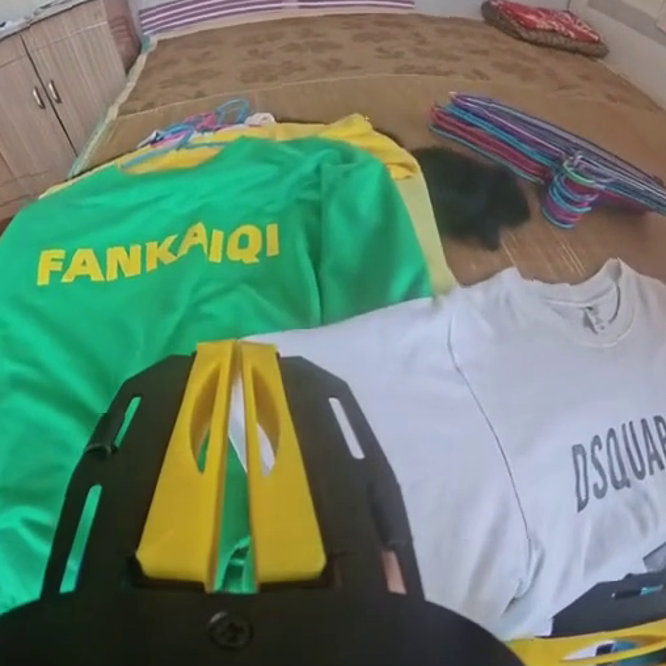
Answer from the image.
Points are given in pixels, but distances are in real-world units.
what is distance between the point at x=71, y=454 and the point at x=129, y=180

513 millimetres

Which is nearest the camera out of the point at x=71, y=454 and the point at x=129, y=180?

the point at x=71, y=454

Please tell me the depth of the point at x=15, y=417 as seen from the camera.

344 millimetres

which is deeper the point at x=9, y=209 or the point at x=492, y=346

the point at x=9, y=209

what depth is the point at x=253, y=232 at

572 millimetres

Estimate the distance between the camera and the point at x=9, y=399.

353 millimetres

